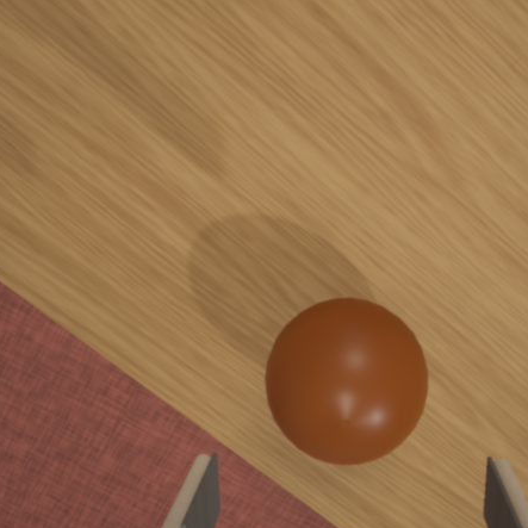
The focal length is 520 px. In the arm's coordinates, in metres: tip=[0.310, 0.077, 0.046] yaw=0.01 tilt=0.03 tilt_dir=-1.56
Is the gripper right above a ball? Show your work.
Ball: pixel (347, 381)
Where the gripper would land: (351, 396)
Error right in the picture ≈ -0.002 m
Error up in the picture ≈ 0.004 m
Picture right, in the arm's axes = (cos(yaw), sin(yaw)) = (cos(0.01), sin(0.01)) = (1.000, 0.010)
Picture up, in the arm's axes = (-sin(yaw), cos(yaw)) = (-0.010, 1.000)
Move = error right × picture right + error up × picture up = -0.002 × (1.000, 0.010) + 0.004 × (-0.010, 1.000) = (-0.002, 0.004) m
Goal = tip + move = (0.310, 0.077) + (-0.002, 0.004) = (0.308, 0.081) m
Length of the move = √((-0.002)² + 0.004²) = 0.004 m
Lined up (within 0.02 m)? 0.004 < 0.02, so yes
